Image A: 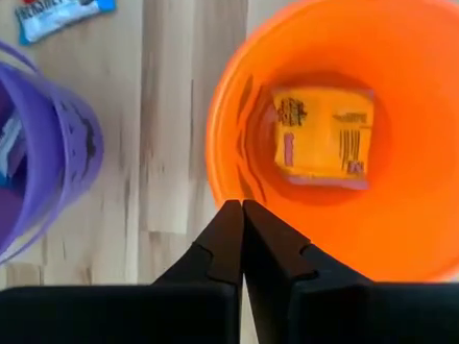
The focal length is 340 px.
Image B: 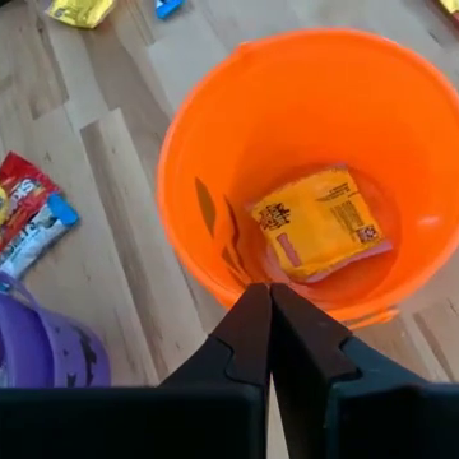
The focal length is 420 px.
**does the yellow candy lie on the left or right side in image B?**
Right

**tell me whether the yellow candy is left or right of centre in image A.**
Right

